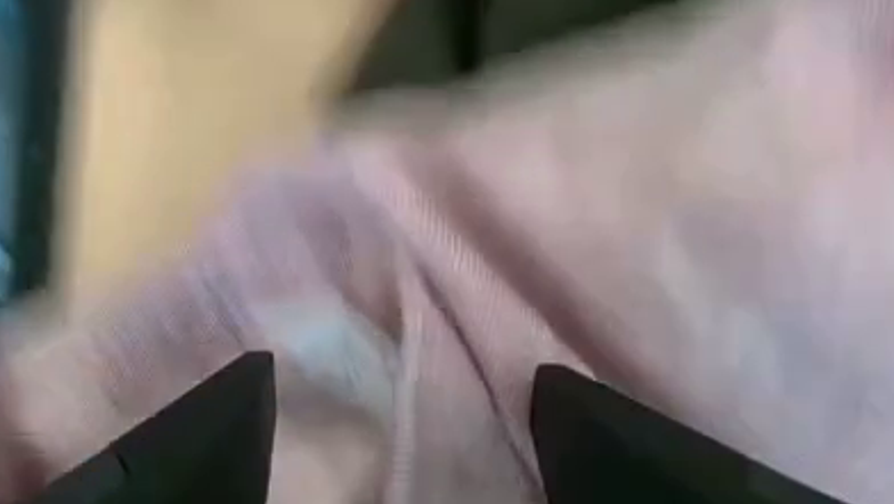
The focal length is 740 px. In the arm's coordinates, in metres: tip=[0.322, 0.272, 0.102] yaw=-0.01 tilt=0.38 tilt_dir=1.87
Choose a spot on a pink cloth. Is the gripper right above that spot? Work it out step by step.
Pink cloth: at (516, 204)
Going straight down, the gripper lands at: (420, 347)
Offset right in the image ≈ 0.021 m
Offset up in the image ≈ 0.034 m
Image right, in the arm's axes = (cos(yaw), sin(yaw)) = (cos(-0.01), sin(-0.01)) = (1.000, -0.010)
Image up, in the arm's axes = (-sin(yaw), cos(yaw)) = (0.010, 1.000)
Move = offset right × image right + offset up × image up = 0.021 × (1.000, -0.010) + 0.034 × (0.010, 1.000) = (0.021, 0.034) m
Goal = tip + move = (0.322, 0.272) + (0.021, 0.034) = (0.343, 0.306) m
Length of the move = √(0.021² + 0.034²) = 0.040 m
Lined up (within 0.02 m)? 0.040 ≥ 0.02, so no
